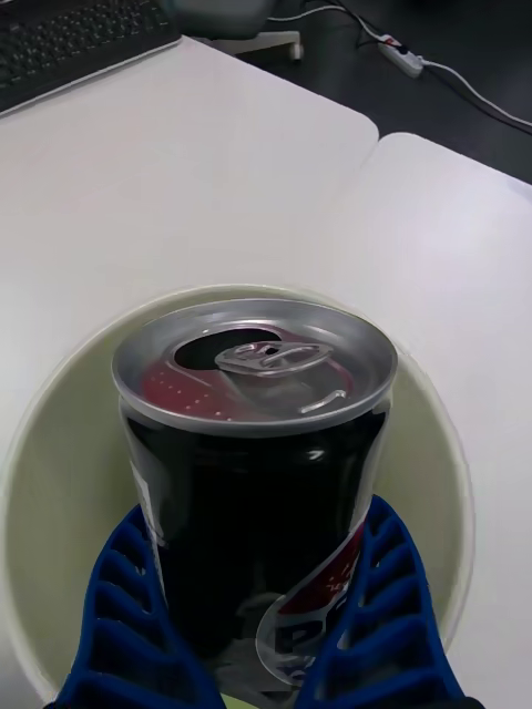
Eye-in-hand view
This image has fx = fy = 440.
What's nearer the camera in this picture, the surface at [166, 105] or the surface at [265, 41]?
That would be the surface at [166, 105].

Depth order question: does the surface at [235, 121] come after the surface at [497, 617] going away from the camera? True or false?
true

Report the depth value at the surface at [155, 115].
The camera is 23.1 inches from the surface at [155, 115].

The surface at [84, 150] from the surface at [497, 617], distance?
I'd say 27.0 inches.

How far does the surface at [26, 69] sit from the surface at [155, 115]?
roughly 7.6 inches

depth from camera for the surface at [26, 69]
Approximately 23.4 inches.

